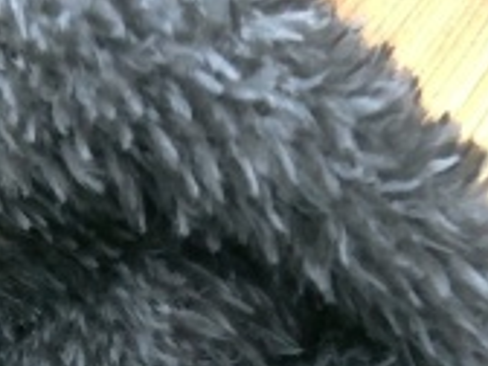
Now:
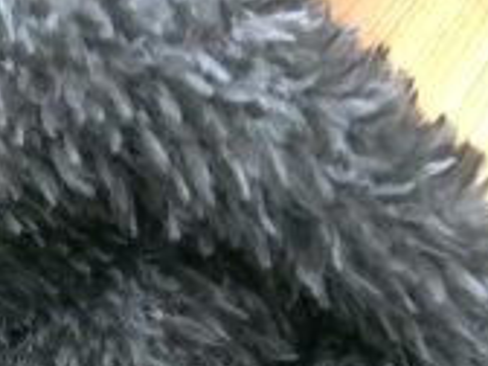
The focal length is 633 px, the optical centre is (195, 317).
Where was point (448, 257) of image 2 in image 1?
[453, 252]
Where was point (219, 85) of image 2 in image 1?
[228, 83]
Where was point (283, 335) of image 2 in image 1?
[287, 329]
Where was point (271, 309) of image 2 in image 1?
[276, 303]
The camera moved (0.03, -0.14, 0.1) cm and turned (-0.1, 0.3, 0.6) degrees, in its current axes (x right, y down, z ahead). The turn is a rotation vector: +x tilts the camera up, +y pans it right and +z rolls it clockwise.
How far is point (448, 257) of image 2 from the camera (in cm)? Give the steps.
Match in image 1: (453, 252)
Lens distortion: small
Corrected for the turn = (453, 252) rotated by (0.1, -0.3, -0.6) degrees = (448, 248)
Disparity in y = 248 − 257 = -9 px, too small to triangulate
Estimated depth ≈ 5.7 cm
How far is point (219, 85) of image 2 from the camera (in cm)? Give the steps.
Match in image 1: (228, 83)
Lens distortion: small
Corrected for the turn = (228, 83) rotated by (0.1, -0.3, -0.6) degrees = (222, 81)
Disparity in y = 81 − 85 = -4 px, too small to triangulate
Estimated depth ≈ 5.2 cm
